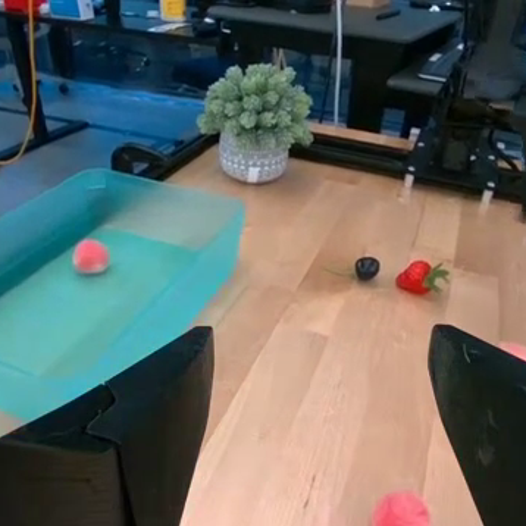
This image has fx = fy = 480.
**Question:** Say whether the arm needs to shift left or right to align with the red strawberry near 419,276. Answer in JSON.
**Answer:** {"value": "right"}

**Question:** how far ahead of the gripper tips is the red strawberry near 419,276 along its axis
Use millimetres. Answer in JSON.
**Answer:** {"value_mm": 335}

